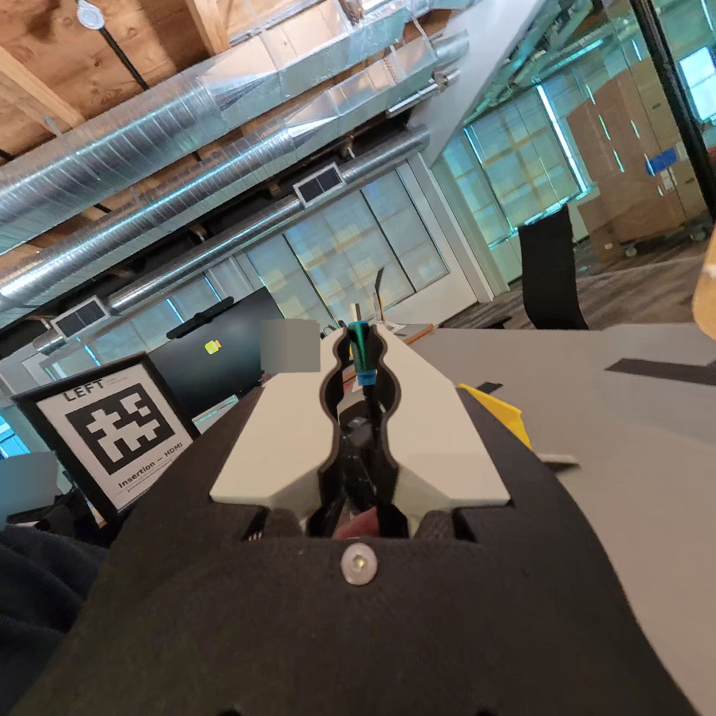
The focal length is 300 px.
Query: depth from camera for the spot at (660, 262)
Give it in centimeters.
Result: 275.3 centimeters, roughly.
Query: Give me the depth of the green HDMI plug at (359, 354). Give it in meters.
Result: 0.137 meters from the camera.
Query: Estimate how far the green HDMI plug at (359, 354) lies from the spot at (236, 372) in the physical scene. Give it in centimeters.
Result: Estimated: 394.2 centimeters.
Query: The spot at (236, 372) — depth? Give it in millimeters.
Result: Somewhere near 3767 millimeters.
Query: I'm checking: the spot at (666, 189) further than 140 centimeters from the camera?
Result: Yes.
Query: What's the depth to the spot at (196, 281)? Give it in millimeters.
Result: Estimated at 4968 millimeters.
